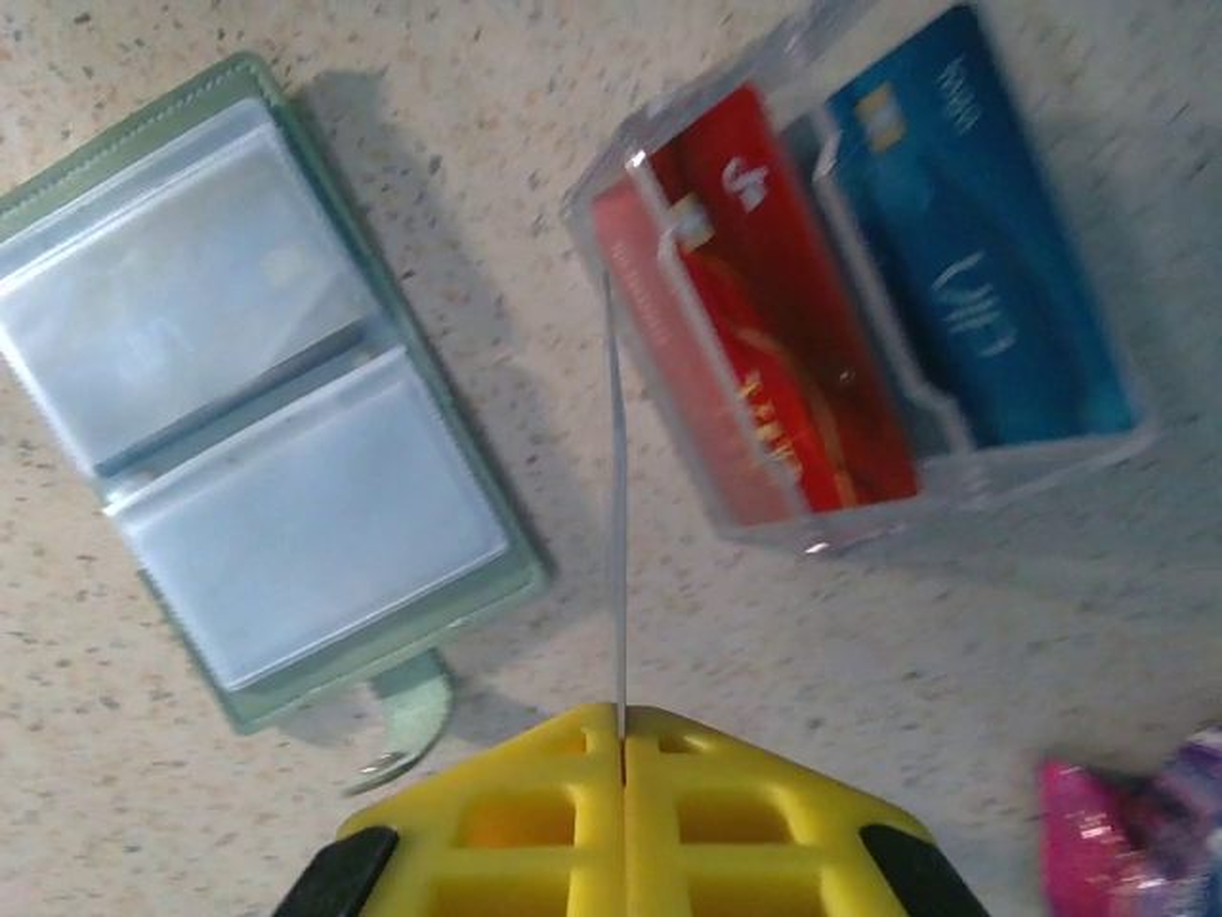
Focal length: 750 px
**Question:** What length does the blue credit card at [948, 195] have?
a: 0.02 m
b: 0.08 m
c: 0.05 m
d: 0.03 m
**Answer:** b

